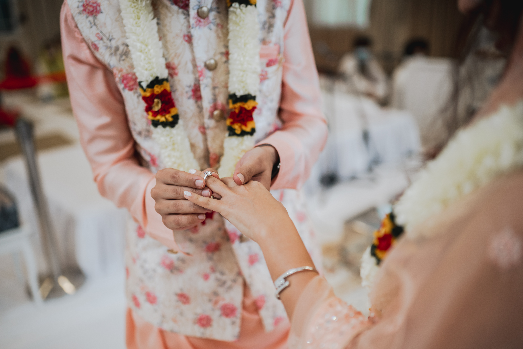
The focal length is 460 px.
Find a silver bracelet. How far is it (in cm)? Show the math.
Pixel: (285, 283)
Endpoints: (274, 293), (311, 267)
Size in the image = sqrt((311 - 274)^2 + (293 - 267)^2) = 45 px
Physical size ≈ 6.2 cm
Distance from the camera = focal length * physical size / size in the image = 460 * 6.2 / 45 = 63.4 cm
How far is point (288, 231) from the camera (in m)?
0.65
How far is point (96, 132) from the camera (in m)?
0.80
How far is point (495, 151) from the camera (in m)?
0.54
